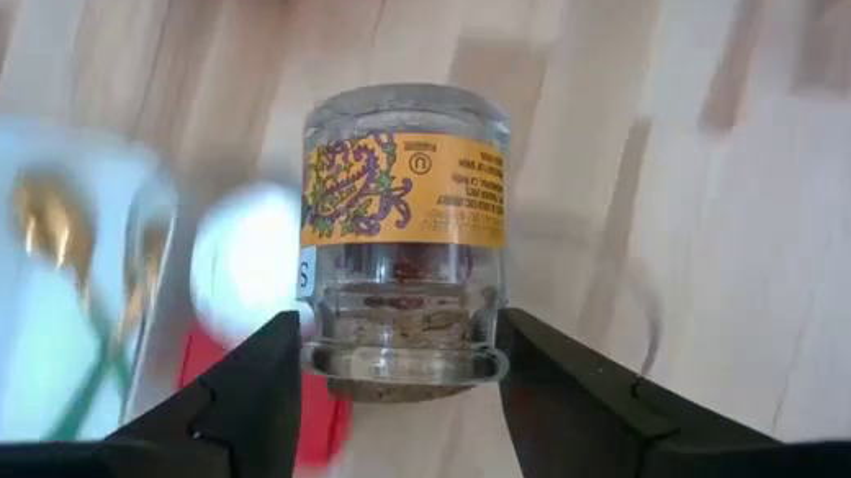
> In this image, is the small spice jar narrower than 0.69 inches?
Nope.
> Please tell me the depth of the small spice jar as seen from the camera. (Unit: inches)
Roughly 3 inches.
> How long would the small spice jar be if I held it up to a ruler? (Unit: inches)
Roughly 2 inches.
